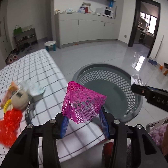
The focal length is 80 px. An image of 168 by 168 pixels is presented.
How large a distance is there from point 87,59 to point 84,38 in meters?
0.85

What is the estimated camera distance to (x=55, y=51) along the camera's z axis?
1.52 m

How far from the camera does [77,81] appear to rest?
10.89 inches

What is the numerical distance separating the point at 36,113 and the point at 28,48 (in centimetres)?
268.9

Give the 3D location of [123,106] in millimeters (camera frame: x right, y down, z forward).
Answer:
(187, 103, 330)

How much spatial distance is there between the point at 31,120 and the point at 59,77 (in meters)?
0.18

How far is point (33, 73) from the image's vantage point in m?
0.32

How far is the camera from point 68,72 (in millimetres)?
1037

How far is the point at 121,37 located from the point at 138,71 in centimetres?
180.6

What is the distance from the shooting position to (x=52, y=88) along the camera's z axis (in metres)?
0.26

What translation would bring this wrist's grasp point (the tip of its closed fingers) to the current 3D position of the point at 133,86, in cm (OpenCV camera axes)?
(10.3, -3.5, 1.3)

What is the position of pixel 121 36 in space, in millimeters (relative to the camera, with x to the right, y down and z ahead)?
(1305, -1684, 2192)

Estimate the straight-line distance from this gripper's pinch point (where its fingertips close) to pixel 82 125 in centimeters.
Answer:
8.5

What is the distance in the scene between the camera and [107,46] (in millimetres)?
1802

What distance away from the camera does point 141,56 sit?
1.71 meters

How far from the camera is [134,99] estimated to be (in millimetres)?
267

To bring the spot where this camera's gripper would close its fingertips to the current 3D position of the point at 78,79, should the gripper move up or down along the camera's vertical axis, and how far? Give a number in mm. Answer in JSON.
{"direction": "up", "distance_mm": 55}

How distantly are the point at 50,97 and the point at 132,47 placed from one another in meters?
3.03

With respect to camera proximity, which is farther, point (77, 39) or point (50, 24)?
point (50, 24)

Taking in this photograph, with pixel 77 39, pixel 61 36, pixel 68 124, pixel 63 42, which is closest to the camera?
pixel 68 124

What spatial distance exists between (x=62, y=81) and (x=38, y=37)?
3021 millimetres

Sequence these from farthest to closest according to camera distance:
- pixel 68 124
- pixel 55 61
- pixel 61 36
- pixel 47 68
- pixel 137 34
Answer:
pixel 137 34, pixel 61 36, pixel 55 61, pixel 47 68, pixel 68 124

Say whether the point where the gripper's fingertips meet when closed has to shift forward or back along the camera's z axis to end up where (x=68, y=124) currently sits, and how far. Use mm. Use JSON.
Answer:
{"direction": "forward", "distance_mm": 54}

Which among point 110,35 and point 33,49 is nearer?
point 33,49

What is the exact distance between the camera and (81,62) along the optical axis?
1218mm

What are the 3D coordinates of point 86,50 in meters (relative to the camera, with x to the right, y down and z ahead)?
(0.044, -0.721, 1.571)
